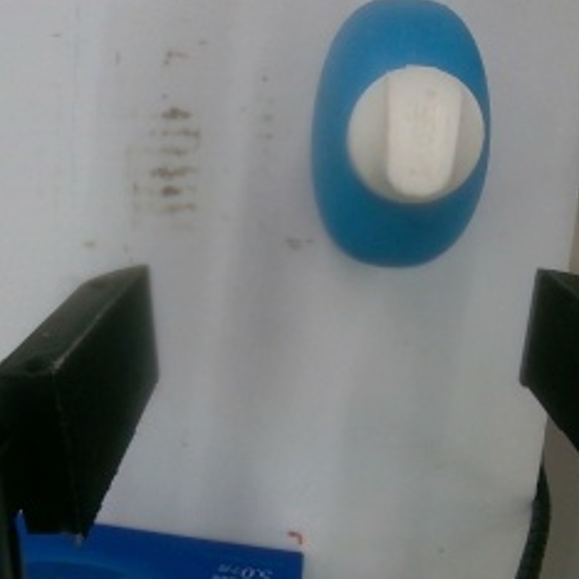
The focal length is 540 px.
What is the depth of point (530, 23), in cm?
29.8
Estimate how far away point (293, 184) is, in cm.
31.6
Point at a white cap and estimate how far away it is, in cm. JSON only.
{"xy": [416, 122], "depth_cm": 12.2}
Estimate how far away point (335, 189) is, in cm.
15.0
